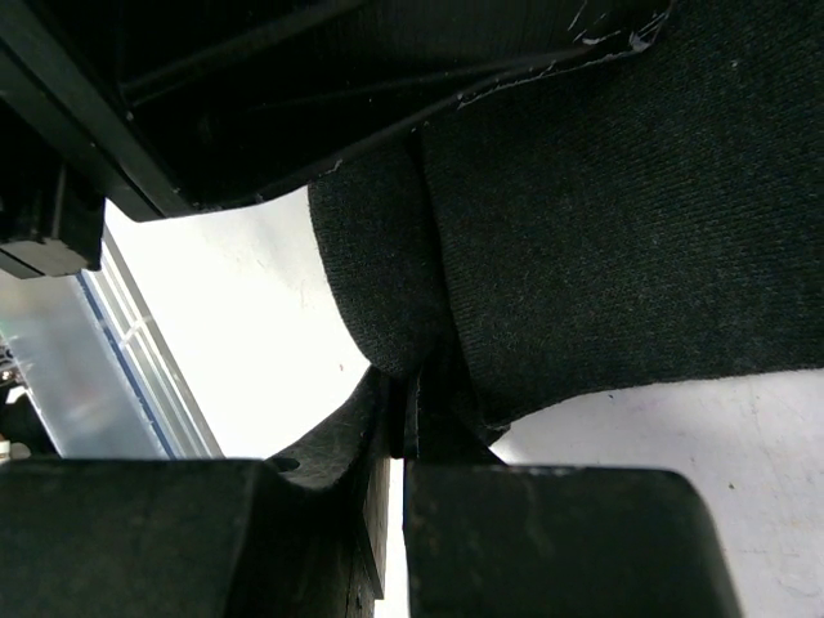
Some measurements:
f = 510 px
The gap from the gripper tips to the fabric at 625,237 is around 7.3 cm.
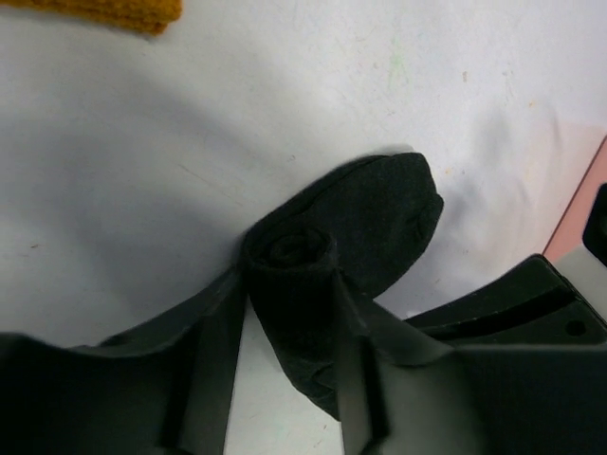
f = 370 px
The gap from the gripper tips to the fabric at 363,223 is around 5.1 cm.
